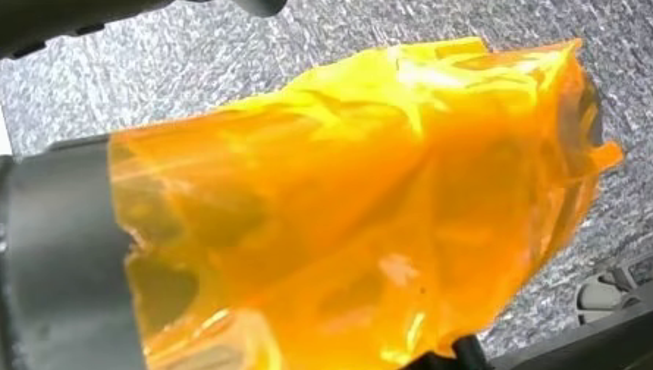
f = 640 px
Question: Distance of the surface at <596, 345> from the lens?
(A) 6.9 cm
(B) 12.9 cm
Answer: (B)

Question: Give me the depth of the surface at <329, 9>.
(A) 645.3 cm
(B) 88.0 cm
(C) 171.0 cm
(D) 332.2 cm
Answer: (B)

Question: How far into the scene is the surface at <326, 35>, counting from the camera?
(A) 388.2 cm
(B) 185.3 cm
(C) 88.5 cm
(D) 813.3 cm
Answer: (C)

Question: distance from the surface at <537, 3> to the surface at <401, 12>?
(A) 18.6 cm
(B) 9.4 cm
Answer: (A)

